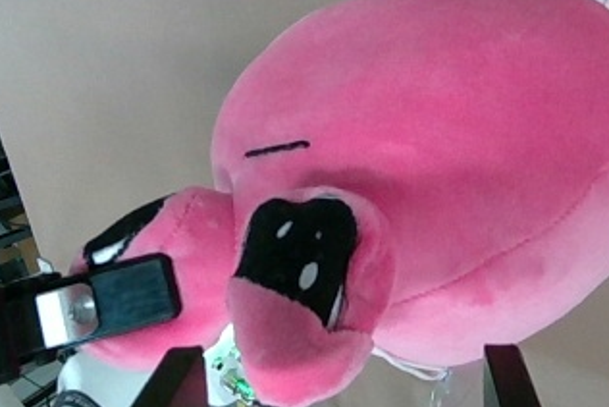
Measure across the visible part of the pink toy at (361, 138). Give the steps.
Actual size: about 12.4 cm
Edges: (326, 9), (423, 362)
Apparent size = sqrt((423 - 326)^2 + (362 - 9)^2) = 366 px
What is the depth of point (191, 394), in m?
0.15
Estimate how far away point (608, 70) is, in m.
0.24
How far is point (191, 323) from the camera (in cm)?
23.9
